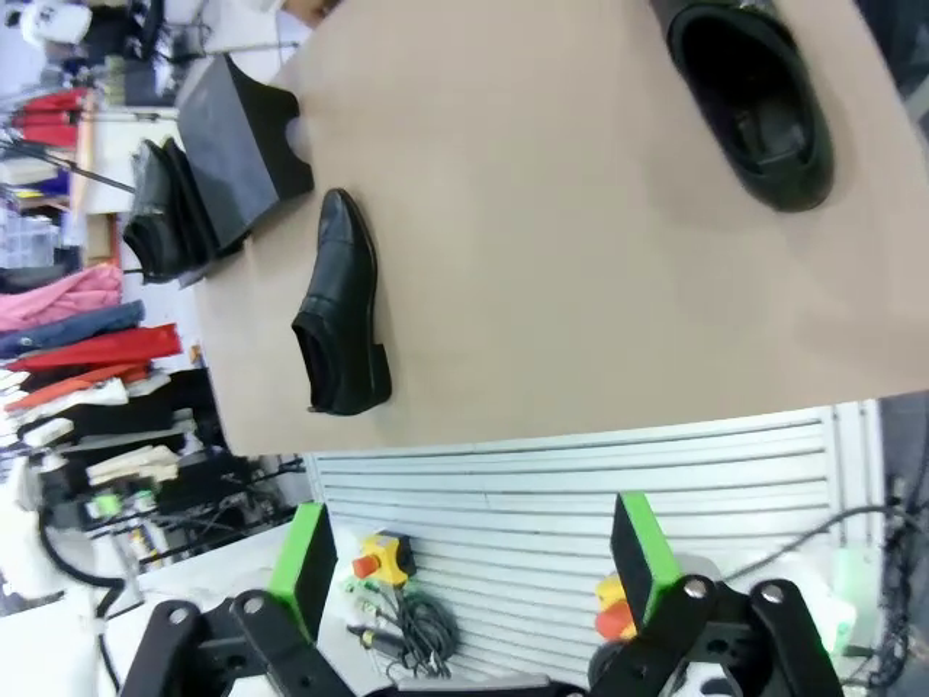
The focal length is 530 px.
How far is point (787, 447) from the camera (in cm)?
45.8
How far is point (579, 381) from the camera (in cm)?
46.3
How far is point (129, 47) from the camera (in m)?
2.625
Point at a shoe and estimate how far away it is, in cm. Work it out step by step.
Location: (334, 323)
Opposite edges: (301, 307), (373, 298)
Size in the image = sqrt((373 - 301)^2 + (307 - 298)^2) = 73 px
Actual size: about 8.5 cm
Depth = focal length * actual size / size in the image = 530 * 8.5 / 73 = 61.7 cm
